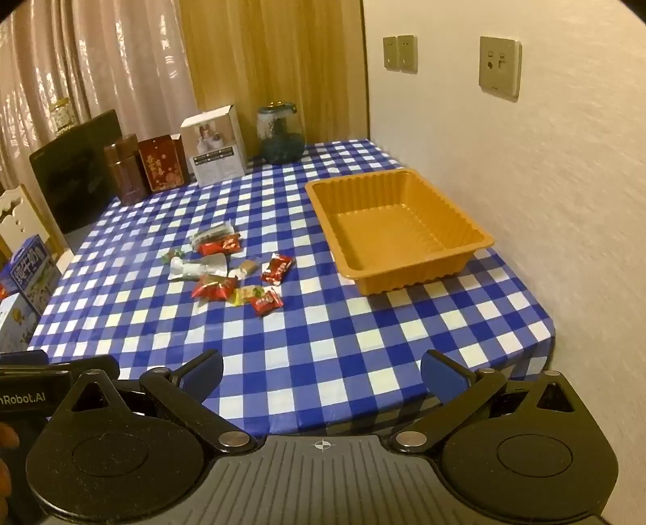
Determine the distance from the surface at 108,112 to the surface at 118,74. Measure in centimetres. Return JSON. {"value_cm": 60.8}
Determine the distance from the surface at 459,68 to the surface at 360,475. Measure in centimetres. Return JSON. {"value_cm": 55.4}
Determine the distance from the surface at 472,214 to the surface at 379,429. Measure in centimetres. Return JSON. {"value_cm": 38.9}
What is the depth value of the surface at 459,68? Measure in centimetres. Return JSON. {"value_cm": 37.5}
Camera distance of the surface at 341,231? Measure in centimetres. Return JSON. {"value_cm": 51.3}
